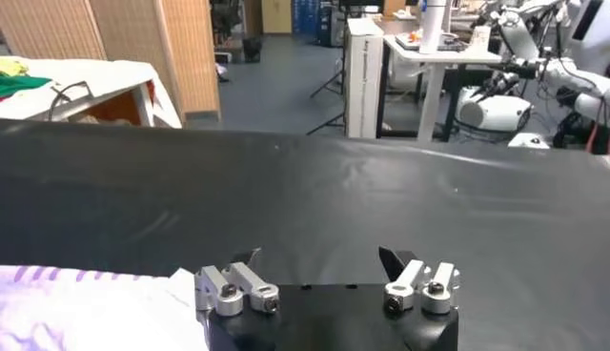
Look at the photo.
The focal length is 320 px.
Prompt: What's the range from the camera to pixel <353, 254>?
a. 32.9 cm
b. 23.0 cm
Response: a.

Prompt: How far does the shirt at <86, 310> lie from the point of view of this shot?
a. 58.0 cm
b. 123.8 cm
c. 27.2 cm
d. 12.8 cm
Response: c.

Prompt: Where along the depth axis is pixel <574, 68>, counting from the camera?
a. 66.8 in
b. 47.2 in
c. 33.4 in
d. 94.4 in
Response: b.

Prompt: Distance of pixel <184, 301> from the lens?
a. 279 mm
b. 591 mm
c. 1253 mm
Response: a.

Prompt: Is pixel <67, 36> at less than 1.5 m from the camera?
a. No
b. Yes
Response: a.

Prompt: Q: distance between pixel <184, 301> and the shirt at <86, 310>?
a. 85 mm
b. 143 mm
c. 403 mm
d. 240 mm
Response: a.

